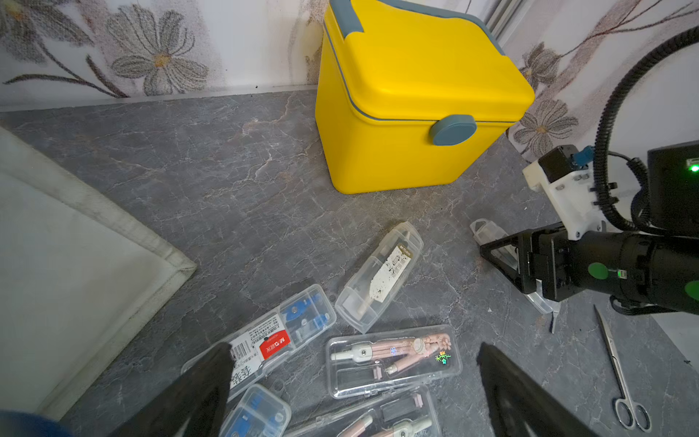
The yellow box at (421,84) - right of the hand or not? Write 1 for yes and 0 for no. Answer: 1
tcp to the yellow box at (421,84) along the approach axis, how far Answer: 16 cm along the approach axis.
